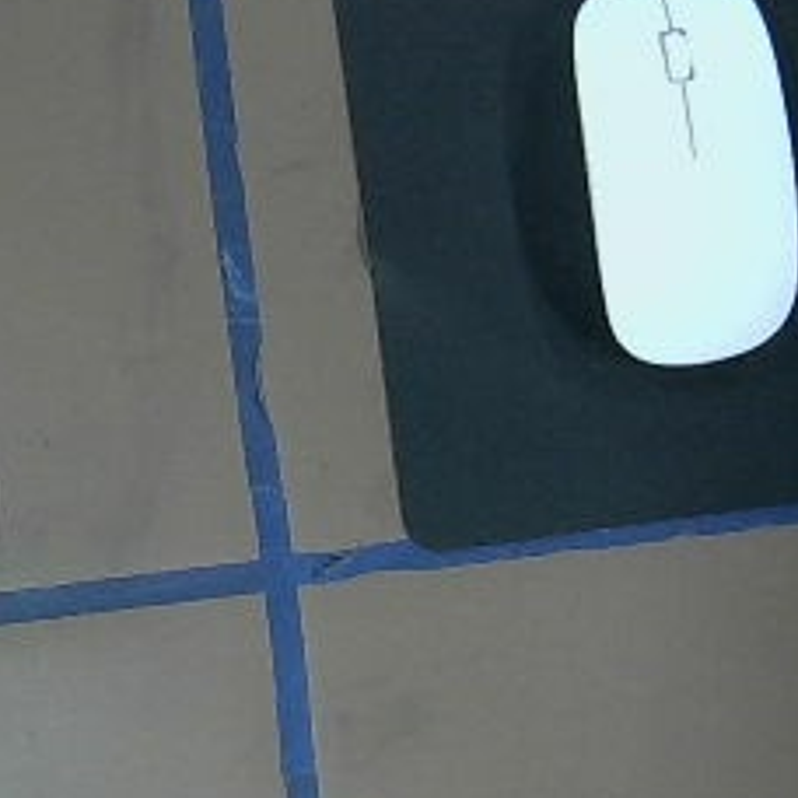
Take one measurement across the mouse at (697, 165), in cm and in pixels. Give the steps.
Actual size ≈ 5.9 cm
Edges: (588, 180), (793, 153)
Size in pixels = √((793 - 588)² + (180 - 153)²) = 207 px
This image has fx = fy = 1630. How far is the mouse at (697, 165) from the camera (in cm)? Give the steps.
Distance = focal length · actual size / size in pixels = 1630 · 5.9 / 207 = 46.5 cm
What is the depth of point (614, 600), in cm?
49.8
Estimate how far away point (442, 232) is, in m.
0.489
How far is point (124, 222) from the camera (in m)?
0.489
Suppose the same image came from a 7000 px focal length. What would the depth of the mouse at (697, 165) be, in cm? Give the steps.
Distance = focal length · actual size / size in pixels = 7000 · 5.9 / 207 = 199.5 cm
